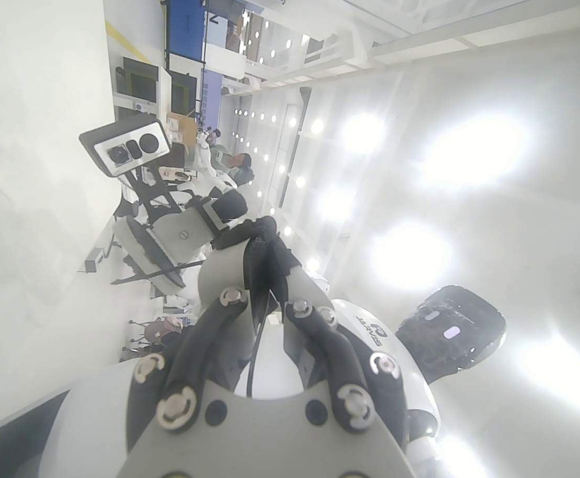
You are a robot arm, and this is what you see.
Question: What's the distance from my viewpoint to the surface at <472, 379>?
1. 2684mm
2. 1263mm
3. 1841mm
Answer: 1

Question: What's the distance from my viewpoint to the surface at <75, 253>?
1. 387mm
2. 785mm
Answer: 1

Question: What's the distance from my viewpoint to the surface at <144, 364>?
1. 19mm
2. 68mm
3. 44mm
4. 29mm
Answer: 2

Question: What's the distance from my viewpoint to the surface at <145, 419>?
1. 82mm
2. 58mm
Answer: 2

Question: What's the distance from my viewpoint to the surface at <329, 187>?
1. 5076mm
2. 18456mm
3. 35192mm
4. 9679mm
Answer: 1

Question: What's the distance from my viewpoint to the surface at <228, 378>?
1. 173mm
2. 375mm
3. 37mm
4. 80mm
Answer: 4

